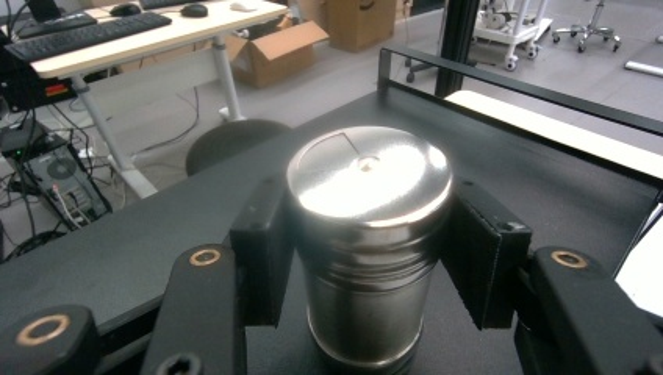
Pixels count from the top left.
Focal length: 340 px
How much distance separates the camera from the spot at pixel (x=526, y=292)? 6.8 cm
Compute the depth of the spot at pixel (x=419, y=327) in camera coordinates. 9.9 cm
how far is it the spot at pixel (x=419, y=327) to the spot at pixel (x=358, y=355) 2.0 cm
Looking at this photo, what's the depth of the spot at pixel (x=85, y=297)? 14.9 cm
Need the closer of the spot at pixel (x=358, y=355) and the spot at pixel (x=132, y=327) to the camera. the spot at pixel (x=132, y=327)
